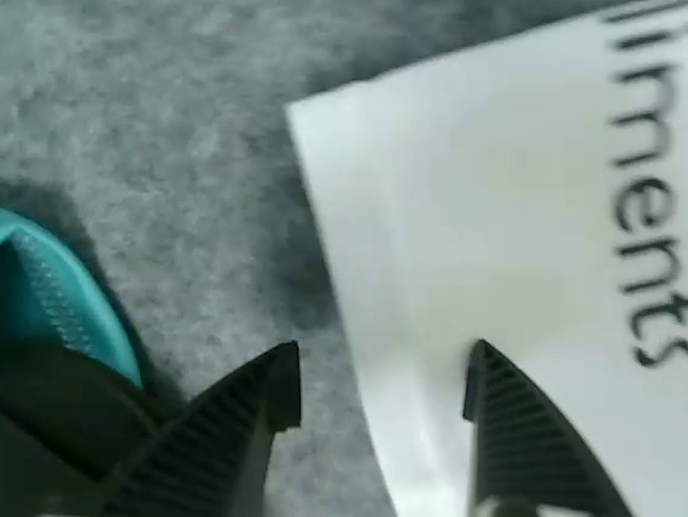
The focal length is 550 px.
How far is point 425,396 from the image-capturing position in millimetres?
148

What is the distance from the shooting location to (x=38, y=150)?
5.68 inches

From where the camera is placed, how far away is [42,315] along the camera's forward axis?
151mm

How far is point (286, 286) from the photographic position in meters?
0.157

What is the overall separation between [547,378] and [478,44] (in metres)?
0.086

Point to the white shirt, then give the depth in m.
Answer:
[514,216], 0.137 m

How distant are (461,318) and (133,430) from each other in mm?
90

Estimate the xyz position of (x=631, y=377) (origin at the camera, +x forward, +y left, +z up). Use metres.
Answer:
(0.144, -0.074, -0.030)

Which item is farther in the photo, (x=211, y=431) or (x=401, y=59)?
(x=401, y=59)

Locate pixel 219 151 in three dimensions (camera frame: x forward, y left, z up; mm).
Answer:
(144, 33, 28)

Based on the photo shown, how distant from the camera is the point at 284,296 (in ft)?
0.519

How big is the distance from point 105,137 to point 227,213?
37 millimetres

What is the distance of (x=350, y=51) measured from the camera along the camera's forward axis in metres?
0.136

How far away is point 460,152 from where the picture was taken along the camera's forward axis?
134 mm

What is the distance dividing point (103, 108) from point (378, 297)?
0.087 metres

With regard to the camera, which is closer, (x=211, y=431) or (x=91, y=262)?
(x=211, y=431)

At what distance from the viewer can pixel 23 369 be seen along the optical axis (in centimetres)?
13.6
